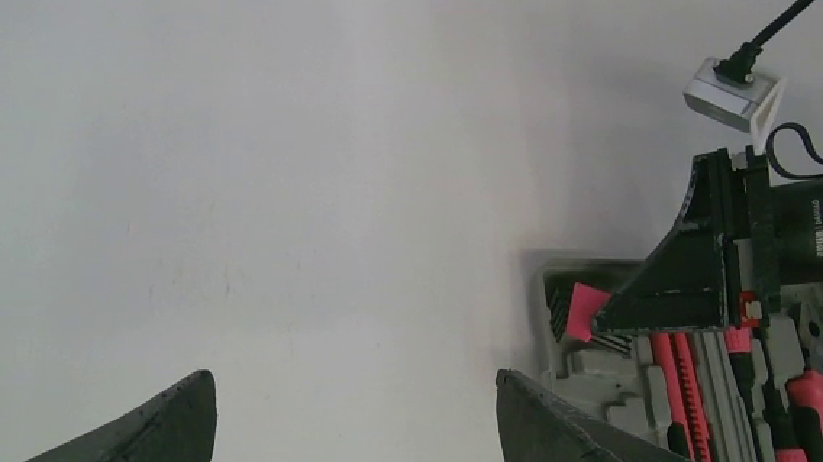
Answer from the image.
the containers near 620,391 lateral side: right
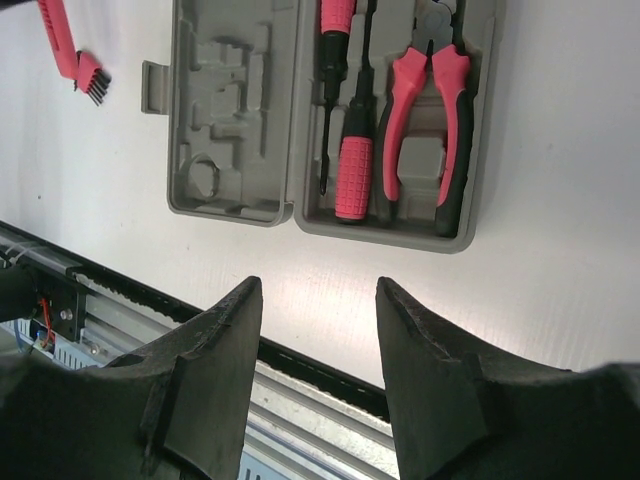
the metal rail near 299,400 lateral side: left
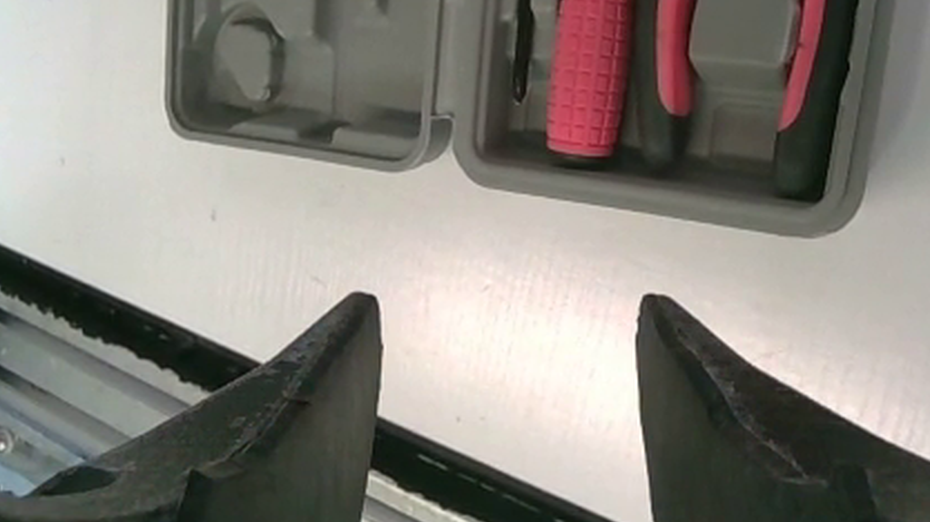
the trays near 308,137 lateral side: left
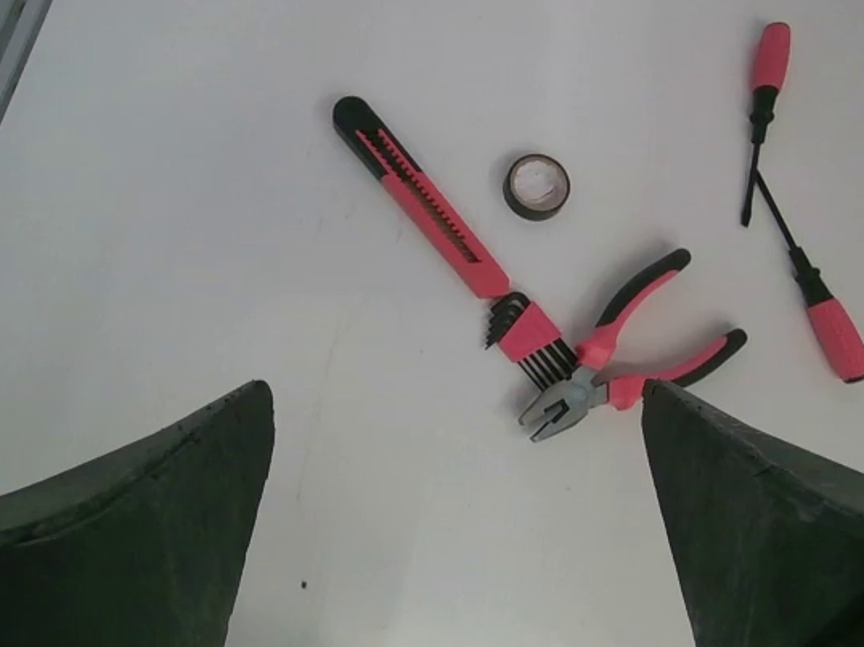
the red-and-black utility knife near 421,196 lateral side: left
